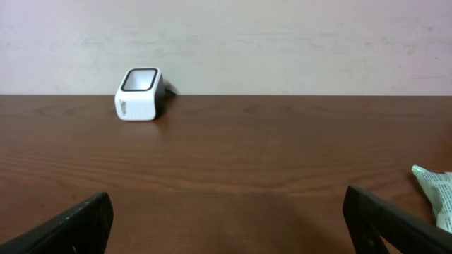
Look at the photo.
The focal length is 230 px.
The remaining forward travel before the fingers are even with the pale green plastic packet is 0.164 m.
The side-to-side move that centers the gripper on the pale green plastic packet is 0.269 m right.
